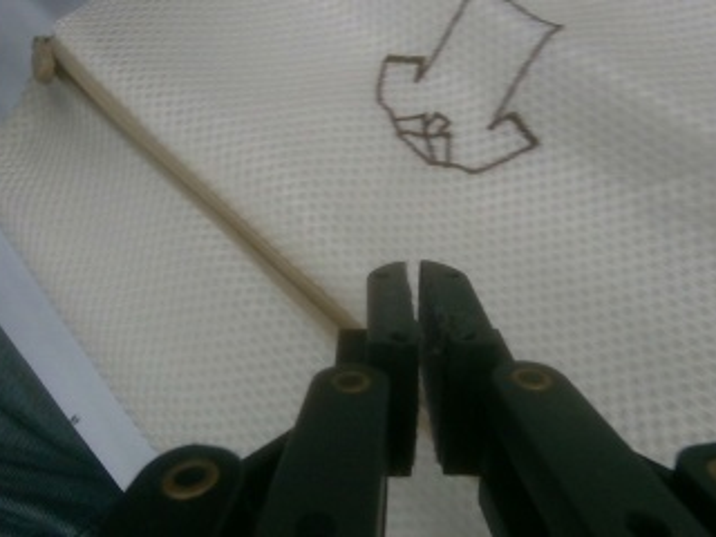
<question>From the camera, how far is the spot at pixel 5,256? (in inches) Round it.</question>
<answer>Approx. 8 inches.</answer>
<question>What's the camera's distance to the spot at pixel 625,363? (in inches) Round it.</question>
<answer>Approx. 5 inches.</answer>
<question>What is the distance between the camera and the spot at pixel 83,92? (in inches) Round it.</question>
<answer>Approx. 8 inches.</answer>
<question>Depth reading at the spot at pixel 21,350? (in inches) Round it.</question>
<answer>Approx. 7 inches.</answer>
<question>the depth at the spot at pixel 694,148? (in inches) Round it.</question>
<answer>Approx. 6 inches.</answer>
